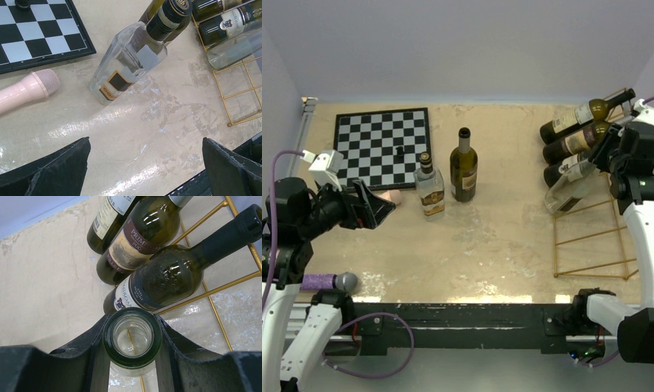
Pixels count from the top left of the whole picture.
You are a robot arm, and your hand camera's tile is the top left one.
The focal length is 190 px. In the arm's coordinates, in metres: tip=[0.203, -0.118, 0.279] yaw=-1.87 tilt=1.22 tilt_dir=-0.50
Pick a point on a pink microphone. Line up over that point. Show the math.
Pink microphone: pixel (8, 95)
Going straight down, the gripper lands at: (83, 159)
Gap right in the image: about -0.132 m
Gap up in the image: about 0.092 m
Image right, in the arm's axes = (cos(yaw), sin(yaw)) = (cos(-1.87), sin(-1.87)) = (-0.295, -0.956)
Image up, in the arm's axes = (-sin(yaw), cos(yaw)) = (0.956, -0.295)
Move = gap right * image right + gap up * image up = -0.132 * (-0.295, -0.956) + 0.092 * (0.956, -0.295) = (0.127, 0.099) m
New position = tip + move = (0.203, -0.118) + (0.127, 0.099) = (0.330, -0.019) m
Length of the move = sqrt(0.127^2 + 0.099^2) = 0.161 m
Lined up already (within 0.02 m)? 0.161 >= 0.02, so no
